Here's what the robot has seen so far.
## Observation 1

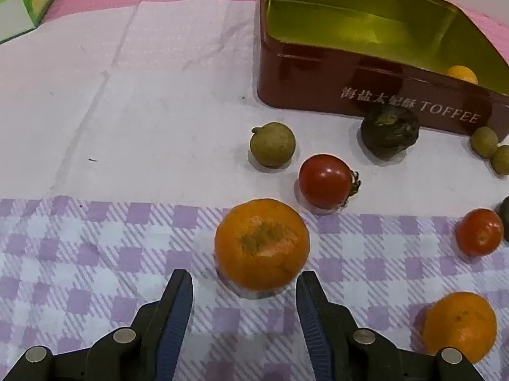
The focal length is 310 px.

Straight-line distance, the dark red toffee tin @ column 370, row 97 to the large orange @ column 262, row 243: 5.1 inches.
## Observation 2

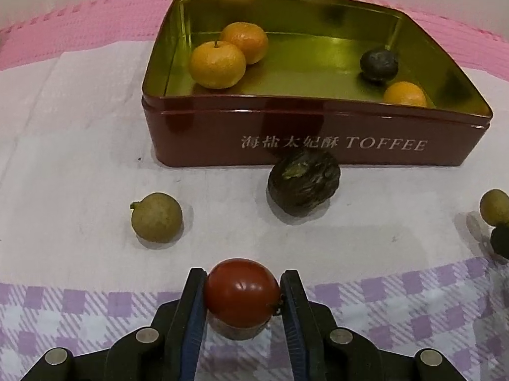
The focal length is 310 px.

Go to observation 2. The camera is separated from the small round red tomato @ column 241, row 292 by 4.1 inches.
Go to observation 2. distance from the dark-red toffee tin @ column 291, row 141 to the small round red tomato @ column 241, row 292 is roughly 3.8 inches
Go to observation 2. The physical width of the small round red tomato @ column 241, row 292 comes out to 1.1 inches.
